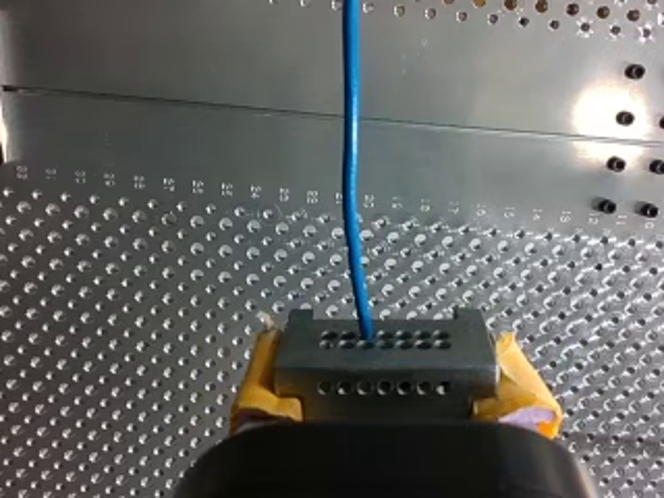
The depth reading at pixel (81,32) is 0.420 meters.
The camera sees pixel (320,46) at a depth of 0.413 meters.
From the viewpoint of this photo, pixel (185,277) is 0.463 meters away.
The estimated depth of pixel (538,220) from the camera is 0.436 meters.
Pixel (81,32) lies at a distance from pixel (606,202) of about 0.368 meters.
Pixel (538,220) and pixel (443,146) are 0.087 meters apart.
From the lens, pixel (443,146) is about 0.426 meters away.
